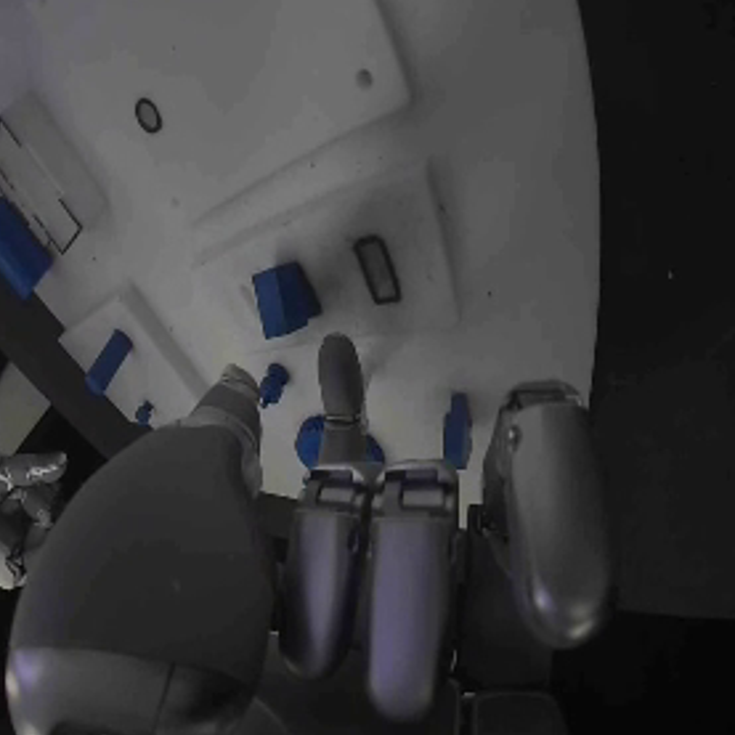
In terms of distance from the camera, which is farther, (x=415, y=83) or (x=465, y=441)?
(x=465, y=441)

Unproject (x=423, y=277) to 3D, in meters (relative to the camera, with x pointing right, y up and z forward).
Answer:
(0.021, 0.026, 0.133)

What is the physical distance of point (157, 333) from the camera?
0.210m

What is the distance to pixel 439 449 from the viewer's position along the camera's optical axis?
21.0cm

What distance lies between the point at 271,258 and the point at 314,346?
0.169ft

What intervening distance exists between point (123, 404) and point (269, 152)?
288mm

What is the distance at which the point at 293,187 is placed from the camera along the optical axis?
0.431 feet

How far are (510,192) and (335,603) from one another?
0.354 feet

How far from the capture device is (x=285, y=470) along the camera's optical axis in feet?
0.987

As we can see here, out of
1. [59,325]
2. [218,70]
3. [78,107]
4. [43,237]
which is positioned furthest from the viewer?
[59,325]

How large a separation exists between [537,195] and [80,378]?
47.5 centimetres

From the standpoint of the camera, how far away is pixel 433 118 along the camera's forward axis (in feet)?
0.342

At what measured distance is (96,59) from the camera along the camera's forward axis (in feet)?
0.321

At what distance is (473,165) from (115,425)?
50.4cm

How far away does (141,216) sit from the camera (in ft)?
0.514

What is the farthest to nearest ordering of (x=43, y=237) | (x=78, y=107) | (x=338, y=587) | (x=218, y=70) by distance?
(x=43, y=237) > (x=78, y=107) > (x=218, y=70) > (x=338, y=587)

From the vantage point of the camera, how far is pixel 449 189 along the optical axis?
11.8 centimetres

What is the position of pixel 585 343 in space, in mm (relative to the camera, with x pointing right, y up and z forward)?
(88, 10, 136)

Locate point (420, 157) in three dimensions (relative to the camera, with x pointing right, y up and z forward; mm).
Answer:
(19, 54, 114)

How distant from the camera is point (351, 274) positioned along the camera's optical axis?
141mm

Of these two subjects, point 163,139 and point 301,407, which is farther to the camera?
point 301,407

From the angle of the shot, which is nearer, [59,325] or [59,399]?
[59,325]

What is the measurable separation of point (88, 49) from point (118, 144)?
0.136 feet
